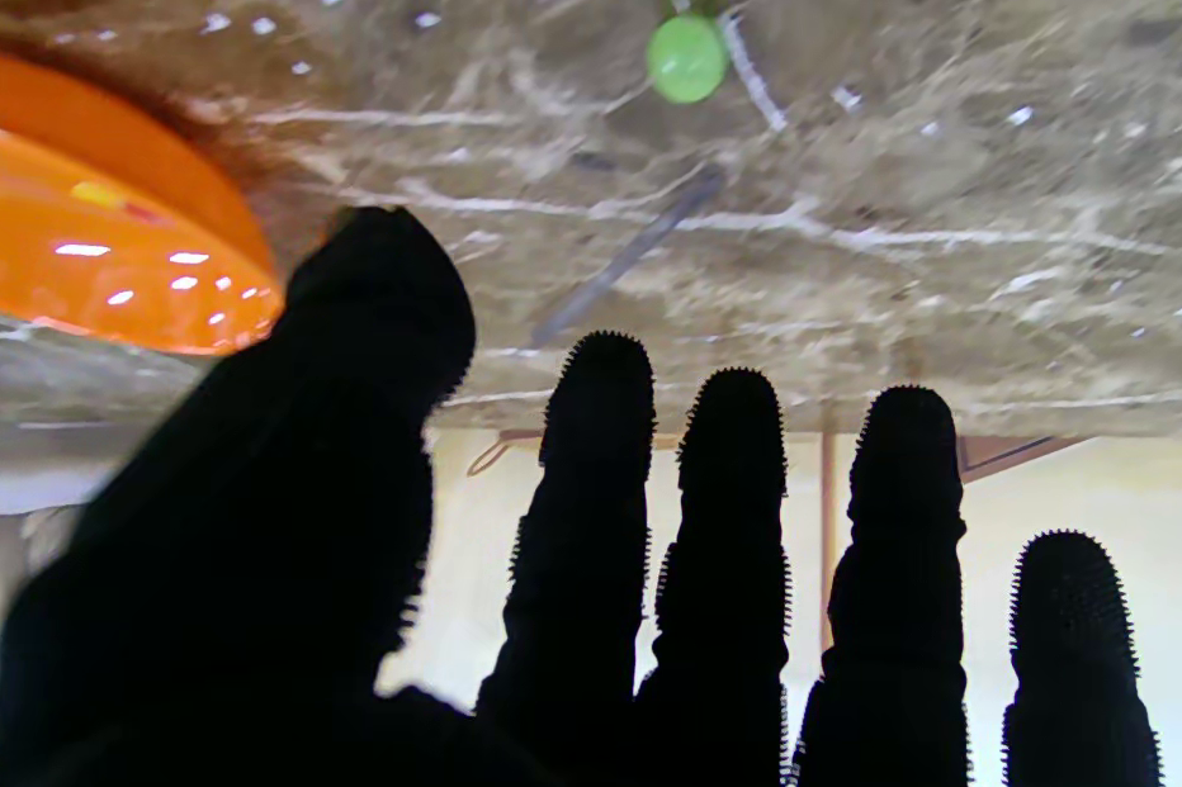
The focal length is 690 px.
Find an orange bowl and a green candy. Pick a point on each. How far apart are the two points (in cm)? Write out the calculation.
Orange bowl: pixel (33, 200), depth ≈ 23.9 cm
Green candy: pixel (688, 61), depth ≈ 17.1 cm
Offset in the image plane ≈ 22.7 cm
Depth offset = 23.9 - 17.1 = 6.8 cm
Distance = √(offset in the image plane² + depth offset²) = √(22.7² + 6.8²) = 23.7 cm
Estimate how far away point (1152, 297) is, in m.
0.276
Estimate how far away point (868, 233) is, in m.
0.254
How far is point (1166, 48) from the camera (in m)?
0.170
